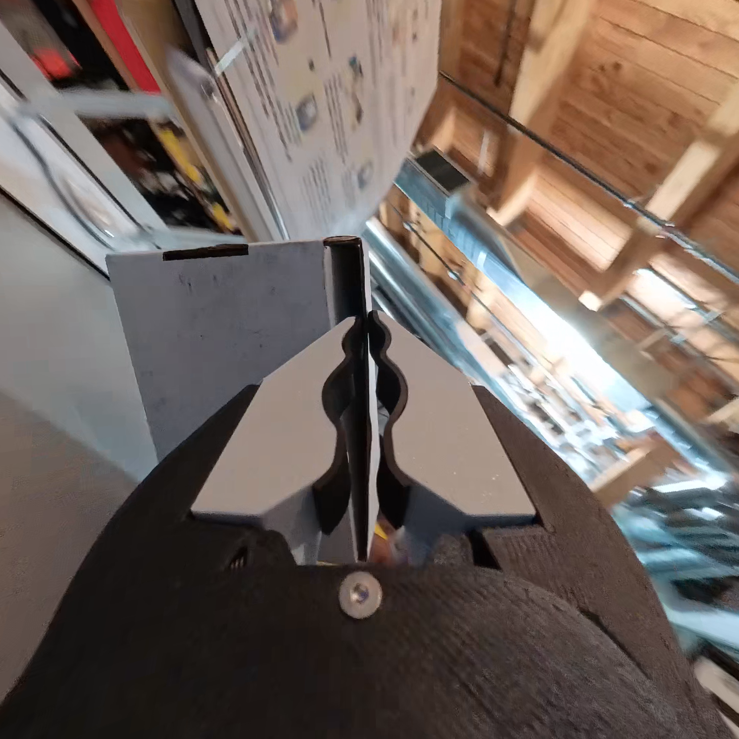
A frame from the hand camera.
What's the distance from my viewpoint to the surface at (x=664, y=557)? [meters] Roughly 3.21 m from the viewpoint.
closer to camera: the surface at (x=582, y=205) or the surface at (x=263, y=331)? That would be the surface at (x=263, y=331).
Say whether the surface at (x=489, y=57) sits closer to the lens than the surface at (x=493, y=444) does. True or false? False.
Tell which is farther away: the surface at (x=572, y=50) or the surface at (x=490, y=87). The surface at (x=490, y=87), I'd say.
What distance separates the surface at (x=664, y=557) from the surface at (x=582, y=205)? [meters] It's about 3.10 m.
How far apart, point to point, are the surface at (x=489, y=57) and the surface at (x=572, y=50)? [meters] Roughly 0.92 m in a straight line.
